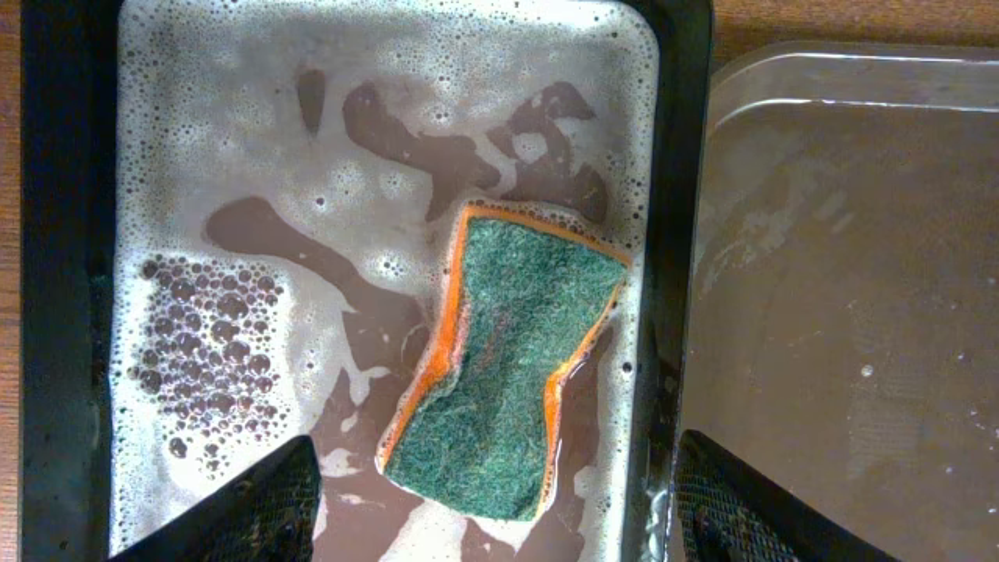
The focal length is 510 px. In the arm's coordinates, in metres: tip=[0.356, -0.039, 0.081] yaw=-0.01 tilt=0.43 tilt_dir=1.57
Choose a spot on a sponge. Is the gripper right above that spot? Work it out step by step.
Sponge: pixel (500, 367)
Going straight down, the gripper lands at: (499, 387)
Gap right in the picture ≈ 0.000 m
Gap up in the picture ≈ 0.006 m
Picture right, in the arm's axes = (cos(yaw), sin(yaw)) = (cos(-0.01), sin(-0.01)) = (1.000, -0.010)
Picture up, in the arm's axes = (-sin(yaw), cos(yaw)) = (0.010, 1.000)
Move = gap right × picture right + gap up × picture up = 0.000 × (1.000, -0.010) + 0.006 × (0.010, 1.000) = (0.000, 0.006) m
Goal = tip + move = (0.356, -0.039) + (0.000, 0.006) = (0.356, -0.033) m
Distance to move = √(0.000² + 0.006²) = 0.006 m
Lined up (within 0.02 m)? 0.006 < 0.02, so yes
